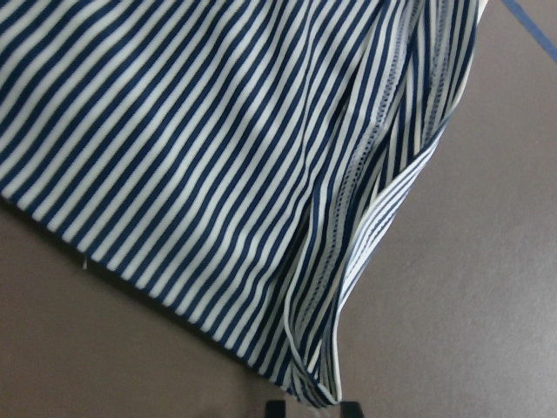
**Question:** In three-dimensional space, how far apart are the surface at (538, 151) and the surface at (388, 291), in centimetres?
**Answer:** Around 14.8 cm

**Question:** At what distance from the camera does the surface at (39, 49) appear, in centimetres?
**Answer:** Around 14.5 cm

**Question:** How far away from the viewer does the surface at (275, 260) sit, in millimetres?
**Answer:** Around 175 mm

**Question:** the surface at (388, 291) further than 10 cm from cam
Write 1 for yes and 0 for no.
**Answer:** 1

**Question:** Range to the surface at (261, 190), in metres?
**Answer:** Around 0.175 m

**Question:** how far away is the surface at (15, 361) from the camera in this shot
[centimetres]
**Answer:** Around 14.0 cm

